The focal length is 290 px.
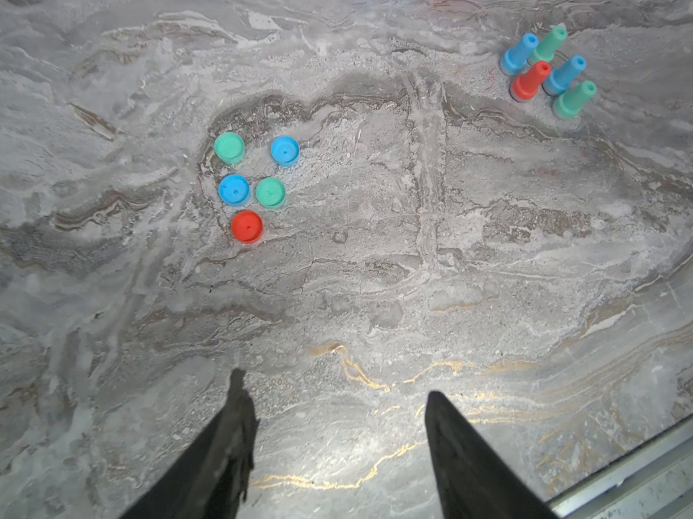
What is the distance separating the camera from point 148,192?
0.248m

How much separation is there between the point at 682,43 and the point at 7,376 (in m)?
0.773

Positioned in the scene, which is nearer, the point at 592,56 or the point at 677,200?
the point at 677,200

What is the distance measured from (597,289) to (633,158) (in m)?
0.157

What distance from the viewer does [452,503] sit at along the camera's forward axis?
85 mm

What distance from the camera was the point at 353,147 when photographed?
28.3 centimetres

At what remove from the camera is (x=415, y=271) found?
0.881 feet

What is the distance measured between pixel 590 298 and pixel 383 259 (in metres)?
0.204

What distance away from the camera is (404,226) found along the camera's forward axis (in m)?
0.275

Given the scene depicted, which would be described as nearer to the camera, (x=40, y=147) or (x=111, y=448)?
(x=111, y=448)

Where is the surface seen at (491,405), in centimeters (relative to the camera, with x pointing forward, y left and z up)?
(25.7, -12.3, -11.5)

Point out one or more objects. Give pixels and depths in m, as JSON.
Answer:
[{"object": "red cap", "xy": [247, 227], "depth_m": 0.248}]

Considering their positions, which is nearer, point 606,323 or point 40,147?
point 40,147

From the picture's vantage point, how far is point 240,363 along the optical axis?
23.5cm

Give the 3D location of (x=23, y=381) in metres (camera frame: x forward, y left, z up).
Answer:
(0.212, 0.237, -0.083)

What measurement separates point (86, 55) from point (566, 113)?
49.0 centimetres

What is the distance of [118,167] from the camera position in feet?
0.817

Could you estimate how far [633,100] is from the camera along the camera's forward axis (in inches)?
13.41
